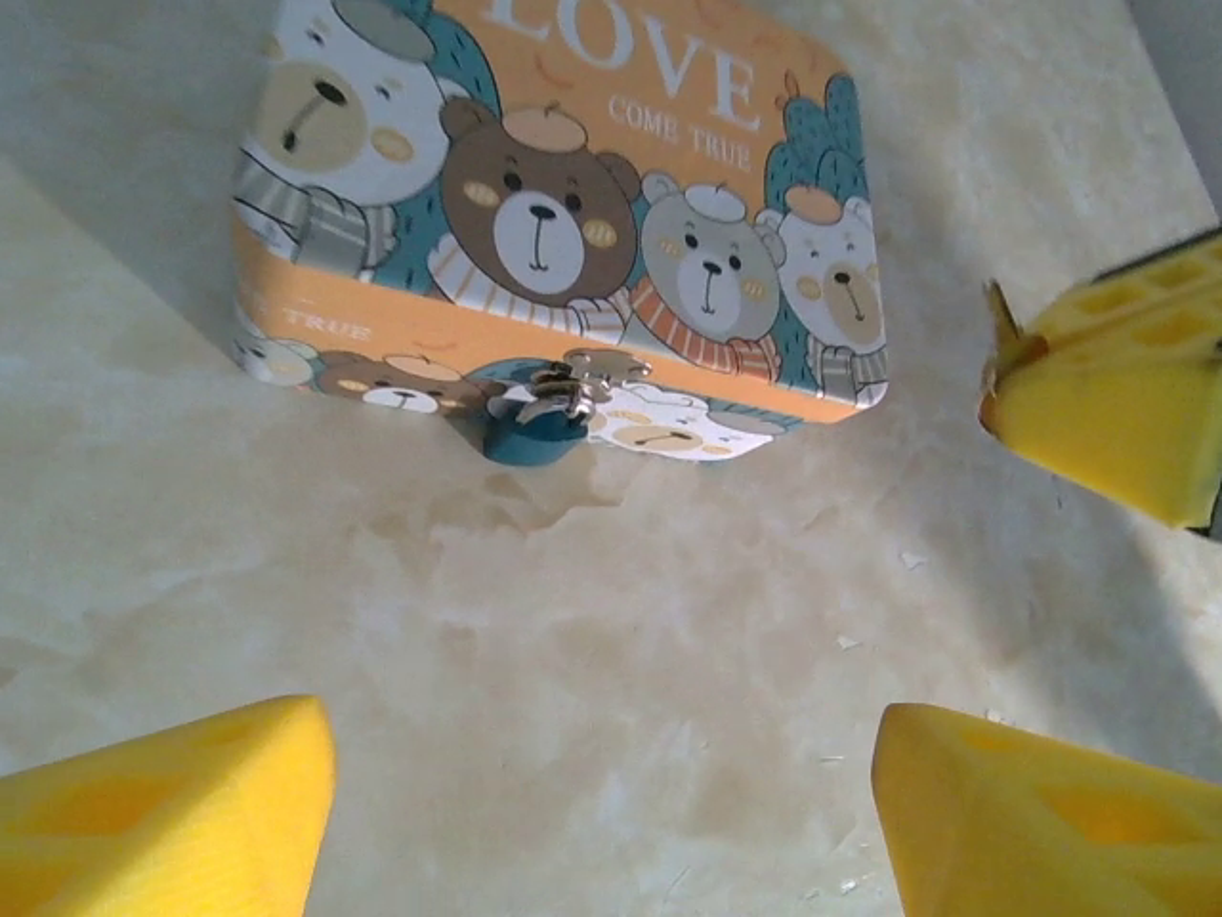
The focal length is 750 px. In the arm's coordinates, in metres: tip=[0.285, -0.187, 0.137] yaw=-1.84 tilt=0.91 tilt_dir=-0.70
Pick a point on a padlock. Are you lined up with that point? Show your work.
Padlock: at (535, 436)
Spot straight below the gripper: (375, 733)
Error right in the image ≈ 0.031 m
Error up in the image ≈ 0.081 m
Image right, in the arm's axes = (cos(yaw), sin(yaw)) = (cos(-1.84), sin(-1.84)) = (-0.266, -0.964)
Image up, in the arm's axes = (-sin(yaw), cos(yaw)) = (0.964, -0.266)
Move = error right · image right + error up · image up = 0.031 · (-0.266, -0.964) + 0.081 · (0.964, -0.266) = (0.070, -0.051) m
Goal = tip + move = (0.285, -0.187) + (0.070, -0.051) = (0.355, -0.238) m
Length of the move = √(0.070² + (-0.051)²) = 0.087 m
Lined up (within 0.02 m)? 0.087 ≥ 0.02, so no
